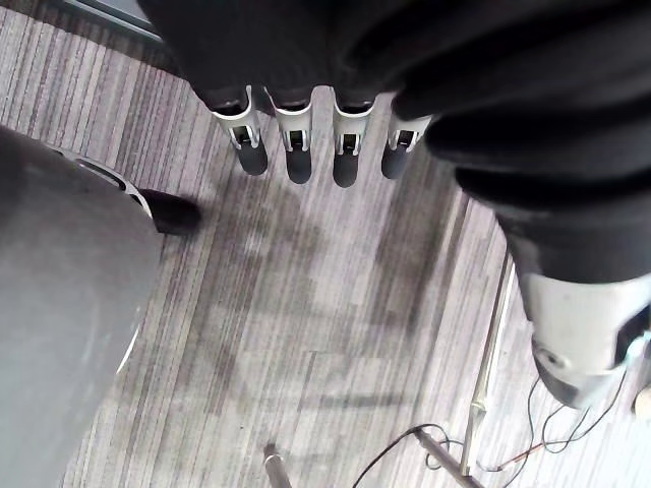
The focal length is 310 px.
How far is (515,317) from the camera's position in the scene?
957 mm

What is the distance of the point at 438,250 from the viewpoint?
0.81m

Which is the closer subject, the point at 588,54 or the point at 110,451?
the point at 588,54

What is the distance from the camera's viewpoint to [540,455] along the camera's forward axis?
1.10m

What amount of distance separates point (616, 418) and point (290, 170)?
1.78 meters

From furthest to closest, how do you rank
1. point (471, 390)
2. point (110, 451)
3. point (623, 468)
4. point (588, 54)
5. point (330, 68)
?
point (623, 468) → point (471, 390) → point (110, 451) → point (330, 68) → point (588, 54)

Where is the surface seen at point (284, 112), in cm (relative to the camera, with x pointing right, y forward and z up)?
(-2.1, 12.9, 5.9)

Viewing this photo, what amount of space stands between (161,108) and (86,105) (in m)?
0.10

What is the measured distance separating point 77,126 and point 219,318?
39.1 centimetres

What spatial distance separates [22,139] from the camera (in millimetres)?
142

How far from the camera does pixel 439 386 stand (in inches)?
34.37

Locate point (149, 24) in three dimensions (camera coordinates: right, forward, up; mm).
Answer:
(-239, 393, 293)

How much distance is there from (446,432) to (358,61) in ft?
3.48

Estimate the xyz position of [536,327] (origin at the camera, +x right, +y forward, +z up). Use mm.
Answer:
(69, 107, -25)

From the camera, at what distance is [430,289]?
2.670 feet

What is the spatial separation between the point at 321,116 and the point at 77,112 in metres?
0.41

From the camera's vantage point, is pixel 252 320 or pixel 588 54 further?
pixel 252 320

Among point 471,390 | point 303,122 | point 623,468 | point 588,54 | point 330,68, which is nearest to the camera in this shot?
point 588,54

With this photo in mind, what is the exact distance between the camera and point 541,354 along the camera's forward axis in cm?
11.3

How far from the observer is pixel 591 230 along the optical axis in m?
0.07

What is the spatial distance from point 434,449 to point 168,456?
608 mm

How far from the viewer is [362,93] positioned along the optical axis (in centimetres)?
8.2
